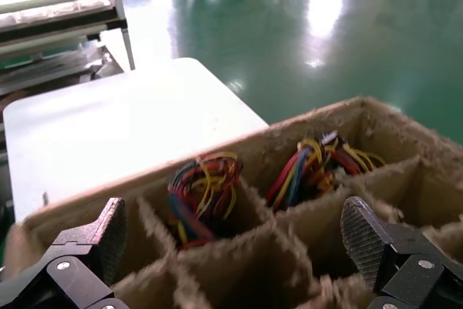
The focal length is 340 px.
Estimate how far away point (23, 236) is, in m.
0.267
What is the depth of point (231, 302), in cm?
33.1
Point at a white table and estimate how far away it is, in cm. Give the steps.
Pixel: (113, 116)
Edge pixels: (9, 164), (225, 85)
Span in the image = sqrt((225 - 9)^2 + (164 - 85)^2) = 230 px
True span: about 58.5 cm
Depth = focal length * true span / span in the image = 340 * 58.5 / 230 = 86.5 cm
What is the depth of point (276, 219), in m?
0.295
